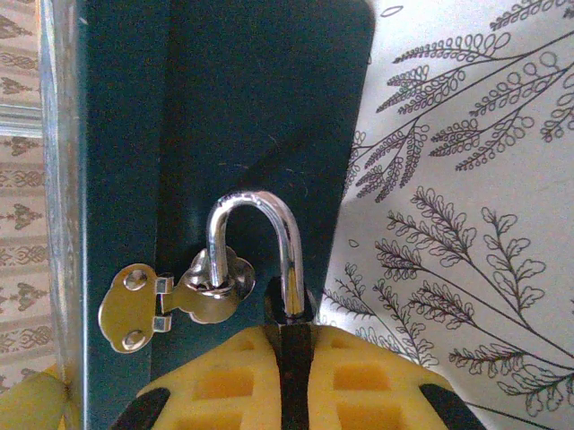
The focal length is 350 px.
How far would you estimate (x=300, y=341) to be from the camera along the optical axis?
8.3 centimetres

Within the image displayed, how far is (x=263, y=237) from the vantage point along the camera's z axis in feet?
0.35

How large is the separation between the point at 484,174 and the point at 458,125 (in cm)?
1.3

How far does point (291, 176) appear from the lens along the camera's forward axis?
4.10 inches

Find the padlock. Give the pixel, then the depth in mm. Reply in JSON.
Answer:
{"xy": [291, 309], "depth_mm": 84}

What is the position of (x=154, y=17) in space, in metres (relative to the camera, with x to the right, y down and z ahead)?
(-0.027, -0.040, 0.070)

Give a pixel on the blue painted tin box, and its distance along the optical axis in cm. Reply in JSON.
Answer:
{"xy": [225, 107], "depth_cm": 8.6}

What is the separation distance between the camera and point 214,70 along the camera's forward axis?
81mm

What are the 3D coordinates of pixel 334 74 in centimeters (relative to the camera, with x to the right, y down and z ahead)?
(1.3, -4.0, 10.0)

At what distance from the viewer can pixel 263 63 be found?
0.09 m

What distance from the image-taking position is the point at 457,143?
0.08m

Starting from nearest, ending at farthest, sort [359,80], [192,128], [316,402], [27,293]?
[316,402] < [192,128] < [359,80] < [27,293]

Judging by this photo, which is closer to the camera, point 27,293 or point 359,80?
point 359,80

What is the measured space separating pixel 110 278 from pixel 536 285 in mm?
94

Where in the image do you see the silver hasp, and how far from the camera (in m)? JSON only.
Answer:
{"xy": [171, 300], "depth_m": 0.093}

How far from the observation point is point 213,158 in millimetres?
88

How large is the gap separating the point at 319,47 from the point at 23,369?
714 mm

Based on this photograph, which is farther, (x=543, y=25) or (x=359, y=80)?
(x=359, y=80)

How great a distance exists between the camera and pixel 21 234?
615 mm

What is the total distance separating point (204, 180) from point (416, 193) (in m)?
0.06
